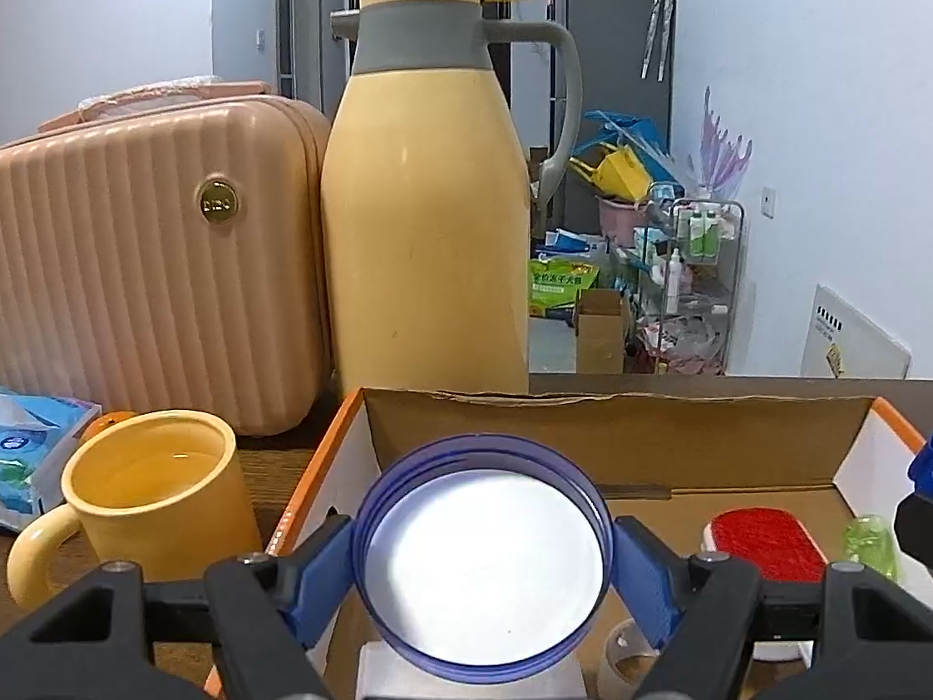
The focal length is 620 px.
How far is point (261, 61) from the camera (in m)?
2.690
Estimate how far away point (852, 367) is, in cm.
117.7
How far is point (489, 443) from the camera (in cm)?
16.6
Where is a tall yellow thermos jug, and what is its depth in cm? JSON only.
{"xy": [427, 214], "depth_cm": 35.5}
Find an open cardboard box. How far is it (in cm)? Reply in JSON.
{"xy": [614, 426], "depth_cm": 35.7}
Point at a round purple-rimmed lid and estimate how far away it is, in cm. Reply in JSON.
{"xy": [482, 559], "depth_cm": 14.9}
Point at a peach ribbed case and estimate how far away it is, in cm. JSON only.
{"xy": [131, 263], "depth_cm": 35.5}
